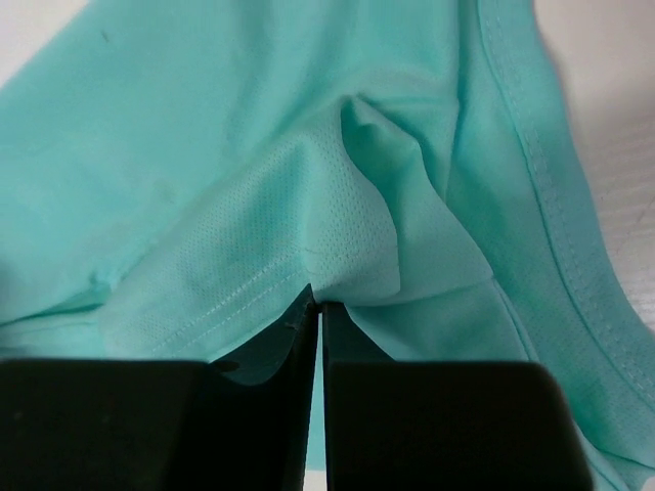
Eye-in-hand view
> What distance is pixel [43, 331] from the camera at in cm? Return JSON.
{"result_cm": 24.5}
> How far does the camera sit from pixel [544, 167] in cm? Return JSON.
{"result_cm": 12.0}
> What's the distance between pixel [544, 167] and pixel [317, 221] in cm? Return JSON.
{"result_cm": 7.2}
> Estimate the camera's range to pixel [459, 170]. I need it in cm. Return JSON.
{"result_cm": 13.0}
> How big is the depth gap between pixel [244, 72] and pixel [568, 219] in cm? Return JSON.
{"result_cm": 2.6}
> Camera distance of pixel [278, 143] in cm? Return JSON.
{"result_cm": 14.4}
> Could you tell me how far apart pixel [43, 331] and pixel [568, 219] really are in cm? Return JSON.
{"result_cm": 28.7}
